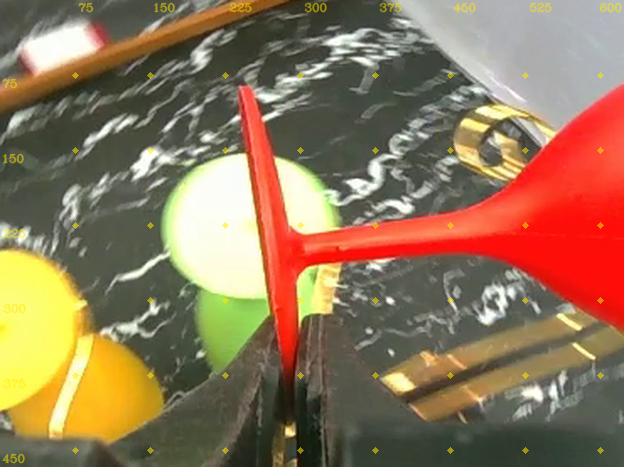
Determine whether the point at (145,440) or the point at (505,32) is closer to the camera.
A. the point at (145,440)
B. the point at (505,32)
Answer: A. the point at (145,440)
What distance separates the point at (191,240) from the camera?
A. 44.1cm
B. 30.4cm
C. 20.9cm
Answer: B. 30.4cm
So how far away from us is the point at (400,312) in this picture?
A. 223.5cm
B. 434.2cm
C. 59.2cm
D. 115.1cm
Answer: C. 59.2cm
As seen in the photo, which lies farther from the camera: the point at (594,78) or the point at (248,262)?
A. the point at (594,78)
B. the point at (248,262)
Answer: A. the point at (594,78)
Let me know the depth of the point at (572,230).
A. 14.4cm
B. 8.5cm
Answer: A. 14.4cm
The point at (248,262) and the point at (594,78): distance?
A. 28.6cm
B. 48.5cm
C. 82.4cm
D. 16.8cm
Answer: B. 48.5cm
